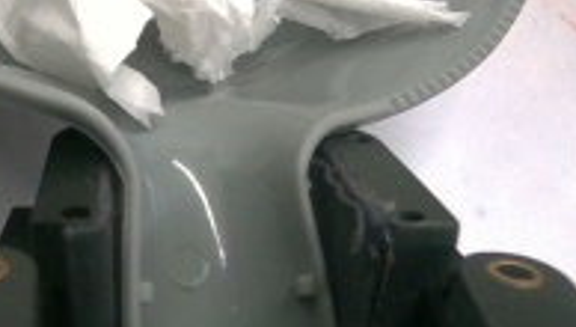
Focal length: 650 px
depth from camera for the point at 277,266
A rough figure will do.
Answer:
89 mm
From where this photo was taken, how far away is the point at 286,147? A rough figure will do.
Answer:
95 mm
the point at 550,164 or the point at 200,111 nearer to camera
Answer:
the point at 200,111
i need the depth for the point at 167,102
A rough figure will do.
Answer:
103 mm
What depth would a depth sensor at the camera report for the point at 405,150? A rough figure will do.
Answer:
181 mm
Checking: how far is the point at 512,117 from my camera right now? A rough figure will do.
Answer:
207 mm
